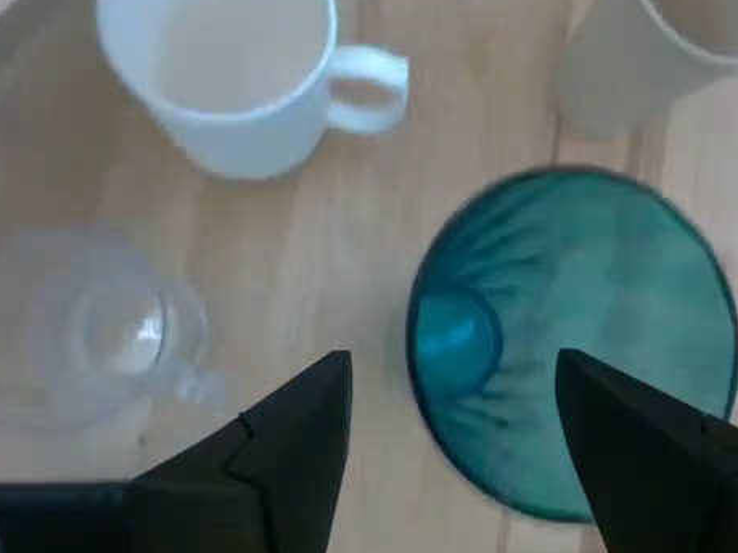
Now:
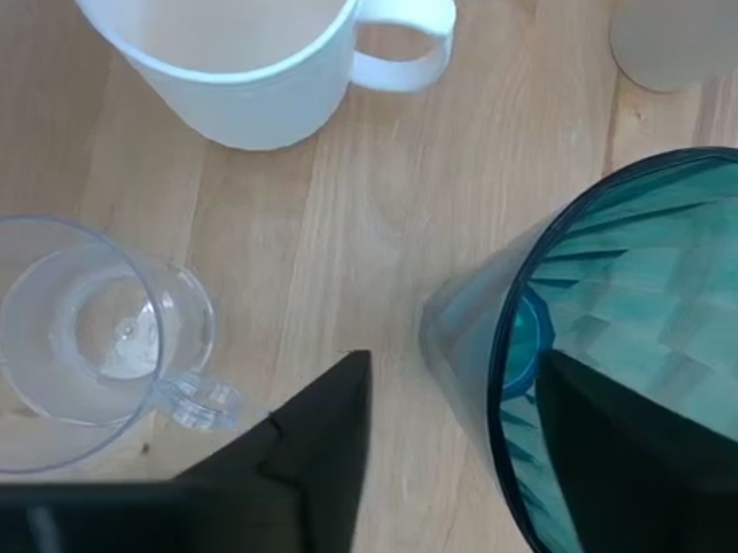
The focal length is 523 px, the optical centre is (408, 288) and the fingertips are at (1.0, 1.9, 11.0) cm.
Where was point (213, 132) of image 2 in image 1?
[210, 163]
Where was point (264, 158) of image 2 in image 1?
[254, 187]
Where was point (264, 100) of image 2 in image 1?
[254, 136]
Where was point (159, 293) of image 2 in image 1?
[161, 301]
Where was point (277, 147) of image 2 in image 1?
[265, 177]
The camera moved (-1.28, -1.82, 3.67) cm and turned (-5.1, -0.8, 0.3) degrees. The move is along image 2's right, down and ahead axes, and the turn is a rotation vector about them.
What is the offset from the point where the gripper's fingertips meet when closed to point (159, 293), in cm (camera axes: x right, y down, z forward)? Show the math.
Same point in image 1: (161, 301)
Lens distortion: small
Without the rotation = (161, 301) rotated by (5.1, 0.8, -0.3) degrees = (169, 256)
Parallax in y = 256 - 293 = -37 px
Pixels from centre = 256 - 288 = -32 px
Depth = (focal length * move down - pixels from centre * move ahead) / parallax = (523 * (-1.82) - (-32) * 3.67) / (-37) = (-951.86 - (-117.44)) / (-37) = -834.42 / (-37) = 22.6 cm
Right of the camera = (x - centre x) * depth / focal length = (159 - 408) * 22.6 / 523 = -10.8 cm
Down from the camera = (y - centre y) * depth / focal length = (293 - 288) * 22.6 / 523 = 0.2 cm
Offset = (right, down, depth) - fingertips = (-10.8, 0.2, 22.6) - (1.0, 1.9, 11.0) = (-11.8, -1.7, 11.6) cm
Between the fingers? no
